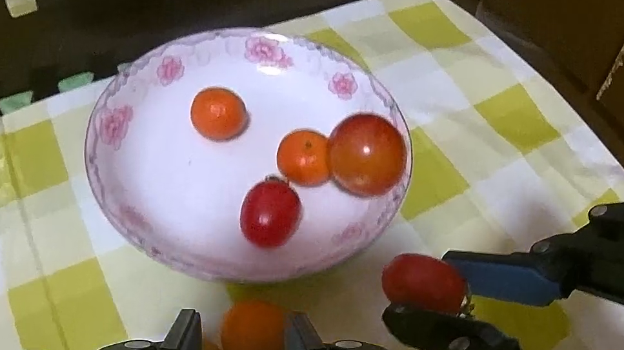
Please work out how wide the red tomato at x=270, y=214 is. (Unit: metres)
approx. 0.029 m

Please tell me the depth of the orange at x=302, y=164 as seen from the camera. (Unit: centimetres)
approx. 25.8 cm

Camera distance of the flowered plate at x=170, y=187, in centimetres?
approx. 26.7 cm

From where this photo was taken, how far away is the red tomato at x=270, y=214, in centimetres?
approx. 23.5 cm

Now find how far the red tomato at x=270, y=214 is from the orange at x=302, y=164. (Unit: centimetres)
approx. 4.0 cm

